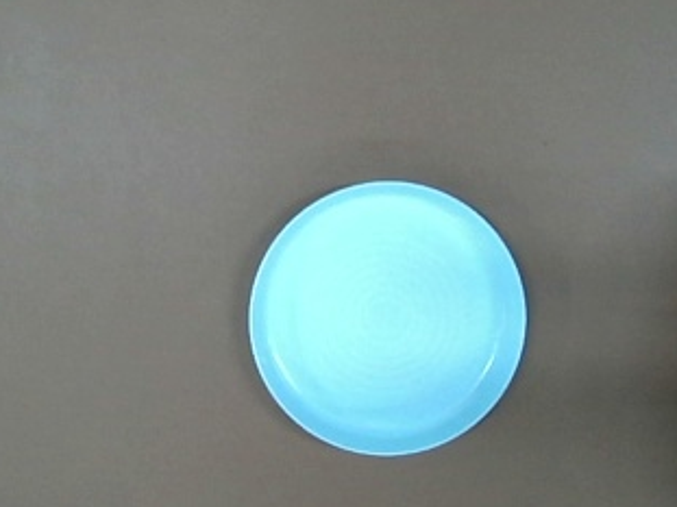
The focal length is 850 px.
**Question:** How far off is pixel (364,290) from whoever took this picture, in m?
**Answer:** 0.581 m

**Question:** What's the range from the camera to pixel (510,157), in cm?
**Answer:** 58.2 cm

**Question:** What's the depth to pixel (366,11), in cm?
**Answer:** 57.2 cm

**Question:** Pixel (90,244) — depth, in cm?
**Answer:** 57.6 cm

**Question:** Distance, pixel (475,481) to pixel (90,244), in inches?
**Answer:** 12.5 in

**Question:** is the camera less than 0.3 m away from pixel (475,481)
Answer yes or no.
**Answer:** no

